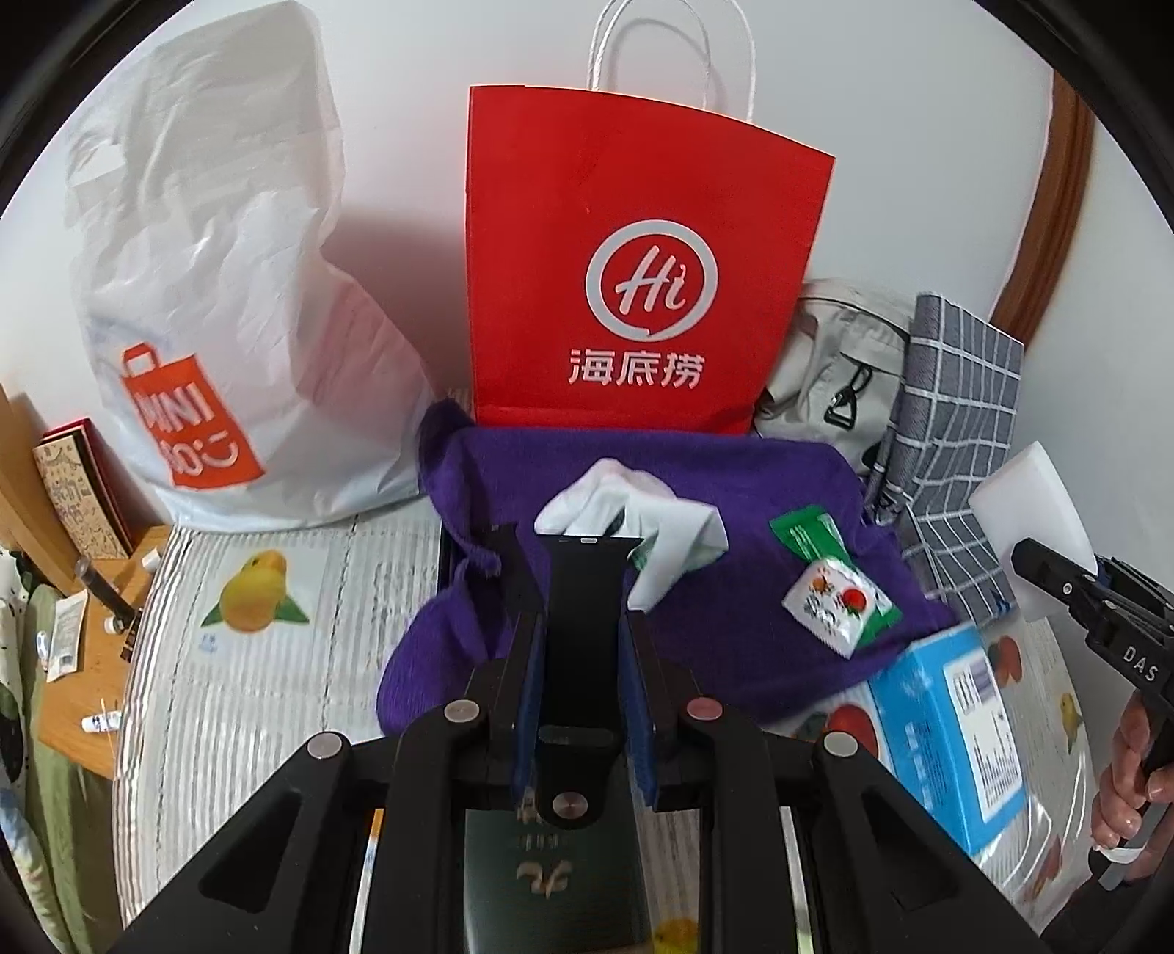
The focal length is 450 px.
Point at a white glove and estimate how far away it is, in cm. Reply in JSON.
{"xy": [682, 534], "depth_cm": 25.5}
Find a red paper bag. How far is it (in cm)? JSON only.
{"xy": [642, 240], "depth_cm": 22.8}
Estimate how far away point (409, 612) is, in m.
0.26
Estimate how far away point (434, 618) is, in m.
0.22
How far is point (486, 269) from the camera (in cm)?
23.4
